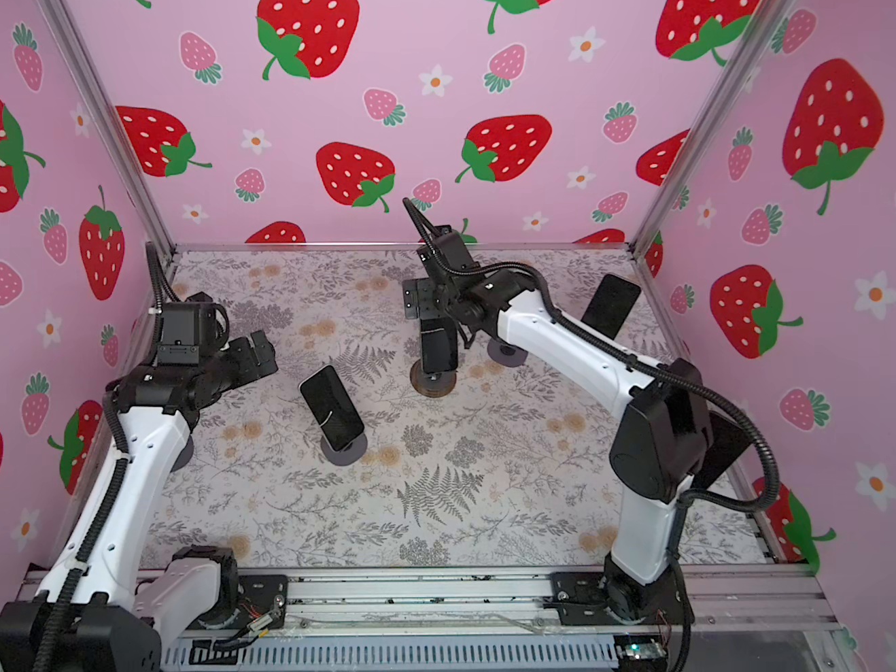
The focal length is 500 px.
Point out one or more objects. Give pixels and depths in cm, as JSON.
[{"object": "grey stand", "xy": [345, 456], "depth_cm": 89.9}]
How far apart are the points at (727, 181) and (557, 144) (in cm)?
32.6
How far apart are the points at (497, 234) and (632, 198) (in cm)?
31.8
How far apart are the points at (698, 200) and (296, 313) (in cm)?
90.1
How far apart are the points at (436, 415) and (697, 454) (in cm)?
48.0
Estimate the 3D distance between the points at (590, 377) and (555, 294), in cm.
64.6
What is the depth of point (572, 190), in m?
1.150
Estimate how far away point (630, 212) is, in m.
1.199
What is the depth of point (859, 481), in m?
0.696
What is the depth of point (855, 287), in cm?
69.8
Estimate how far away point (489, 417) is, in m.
0.952
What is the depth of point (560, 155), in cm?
108.2
